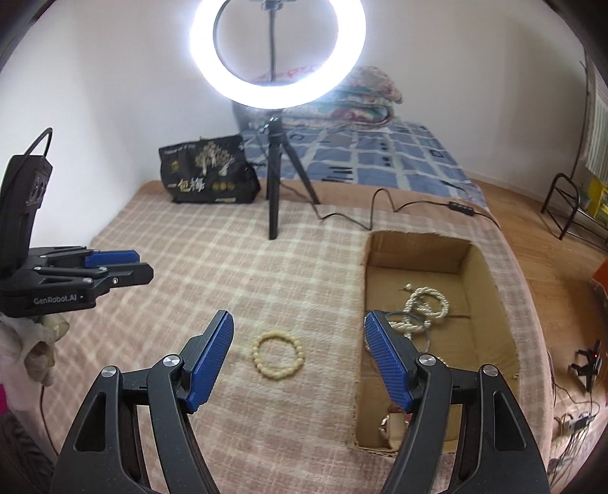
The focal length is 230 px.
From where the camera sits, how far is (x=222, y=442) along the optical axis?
0.169 meters

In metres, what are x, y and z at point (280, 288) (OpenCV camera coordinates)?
(-0.025, 0.048, 0.315)

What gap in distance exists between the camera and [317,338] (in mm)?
257

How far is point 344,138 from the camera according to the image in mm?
861

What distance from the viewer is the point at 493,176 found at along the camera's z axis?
3.946 feet

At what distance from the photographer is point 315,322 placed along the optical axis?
272 mm

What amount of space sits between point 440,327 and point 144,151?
83.6 centimetres

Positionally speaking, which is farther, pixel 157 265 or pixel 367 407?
pixel 157 265

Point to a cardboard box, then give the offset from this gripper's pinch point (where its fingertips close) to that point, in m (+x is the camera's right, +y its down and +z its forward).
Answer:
(488, 331), offset (0.225, 0.057, 0.070)

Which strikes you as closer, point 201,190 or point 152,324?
point 152,324

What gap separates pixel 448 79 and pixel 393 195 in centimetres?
125.3

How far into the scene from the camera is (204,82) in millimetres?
713

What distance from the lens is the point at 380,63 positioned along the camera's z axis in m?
1.005

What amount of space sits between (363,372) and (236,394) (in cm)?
13.6

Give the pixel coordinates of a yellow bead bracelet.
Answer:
(257, 355)

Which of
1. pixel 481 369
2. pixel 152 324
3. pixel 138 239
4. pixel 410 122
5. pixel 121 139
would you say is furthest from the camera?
pixel 410 122

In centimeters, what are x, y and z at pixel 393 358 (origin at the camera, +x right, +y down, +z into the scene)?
(3.5, 4.0, 7.7)

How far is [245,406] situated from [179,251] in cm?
29.0

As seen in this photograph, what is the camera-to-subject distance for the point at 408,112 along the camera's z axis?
3.842 ft
